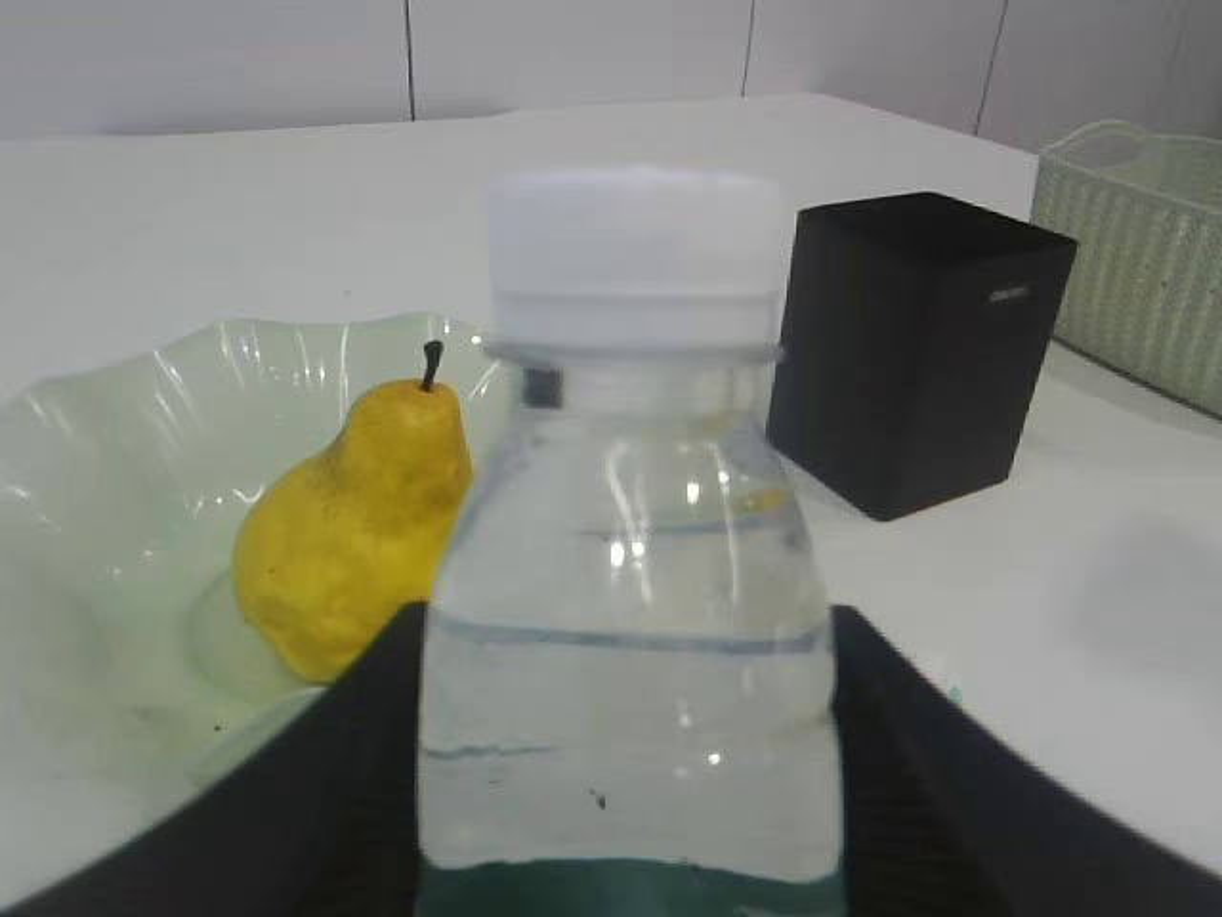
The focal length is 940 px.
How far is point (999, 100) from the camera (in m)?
1.258
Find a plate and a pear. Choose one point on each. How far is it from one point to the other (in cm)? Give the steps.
Plate: pixel (138, 682), depth ≈ 26.2 cm
Pear: pixel (340, 543), depth ≈ 24.9 cm
Gap in the image plane ≈ 7.1 cm
Depth gap = 26.2 − 24.9 = 1.3 cm
Total distance = √(gap in the image plane² + depth gap²) = √(7.1² + 1.3²) = 7.2 cm
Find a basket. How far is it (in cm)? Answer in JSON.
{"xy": [1135, 191], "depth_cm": 45.1}
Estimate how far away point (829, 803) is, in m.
0.101
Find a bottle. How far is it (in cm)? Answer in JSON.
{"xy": [631, 749], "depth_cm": 9.6}
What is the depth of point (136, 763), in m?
0.234
